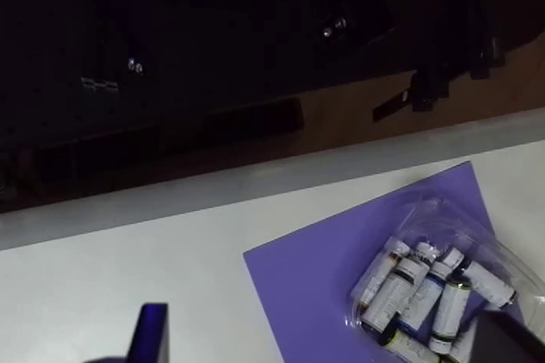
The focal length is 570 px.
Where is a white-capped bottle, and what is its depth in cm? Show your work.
Location: (411, 269)
Edge pixels: (370, 326), (429, 245)
Span in the image = sqrt((429 - 370)^2 + (326 - 245)^2) = 100 px
Actual span ≈ 10.2 cm
Depth = focal length * actual span / span in the image = 570 * 10.2 / 100 = 58.1 cm
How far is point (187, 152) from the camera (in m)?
1.292
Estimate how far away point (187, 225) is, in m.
0.557
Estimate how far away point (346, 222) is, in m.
0.578
